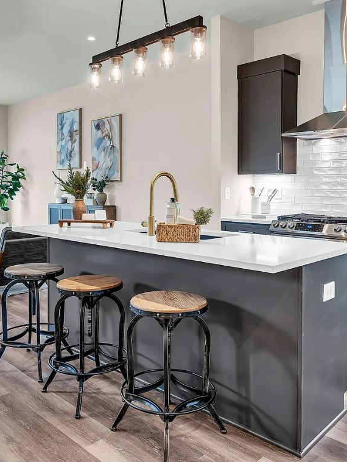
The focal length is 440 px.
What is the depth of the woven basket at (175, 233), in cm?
250.2
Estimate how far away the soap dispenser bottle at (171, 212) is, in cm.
260.2
